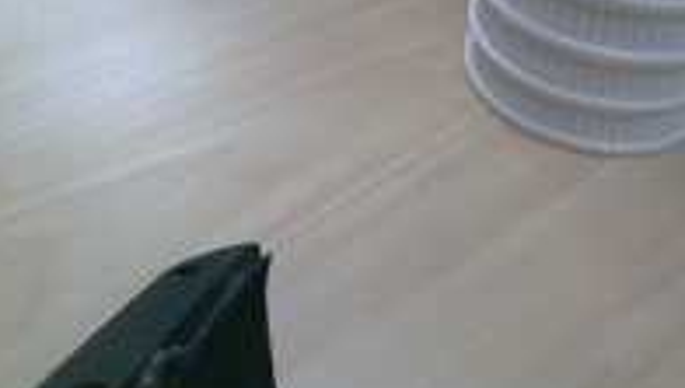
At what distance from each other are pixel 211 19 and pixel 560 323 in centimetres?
14.8

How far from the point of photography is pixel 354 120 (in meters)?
0.218

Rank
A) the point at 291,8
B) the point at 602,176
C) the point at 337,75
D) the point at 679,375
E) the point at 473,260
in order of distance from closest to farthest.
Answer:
the point at 679,375 < the point at 473,260 < the point at 602,176 < the point at 337,75 < the point at 291,8

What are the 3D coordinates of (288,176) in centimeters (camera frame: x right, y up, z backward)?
(-1.3, 0.4, -20.3)

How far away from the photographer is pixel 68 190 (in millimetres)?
200

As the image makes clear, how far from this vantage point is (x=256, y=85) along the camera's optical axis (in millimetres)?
229

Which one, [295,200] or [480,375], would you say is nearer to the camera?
[480,375]

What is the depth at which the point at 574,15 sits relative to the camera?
0.598 ft

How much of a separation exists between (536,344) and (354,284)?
0.044 meters

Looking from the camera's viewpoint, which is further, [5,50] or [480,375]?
[5,50]

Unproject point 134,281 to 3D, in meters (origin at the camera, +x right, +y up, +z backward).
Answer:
(-0.045, -0.020, -0.180)

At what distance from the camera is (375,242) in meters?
0.187

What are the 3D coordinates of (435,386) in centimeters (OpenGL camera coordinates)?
(2.0, -4.1, -15.8)

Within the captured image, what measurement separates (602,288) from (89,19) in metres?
0.173

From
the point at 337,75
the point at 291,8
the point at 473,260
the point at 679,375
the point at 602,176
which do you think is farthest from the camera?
the point at 291,8

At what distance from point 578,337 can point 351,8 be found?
140 millimetres

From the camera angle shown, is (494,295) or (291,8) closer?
(494,295)

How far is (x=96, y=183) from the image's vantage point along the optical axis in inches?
7.92

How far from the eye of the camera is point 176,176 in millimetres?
203

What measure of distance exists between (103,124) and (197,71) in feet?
0.103

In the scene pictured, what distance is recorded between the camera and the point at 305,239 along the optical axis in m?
0.188

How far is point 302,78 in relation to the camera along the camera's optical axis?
23.2 cm
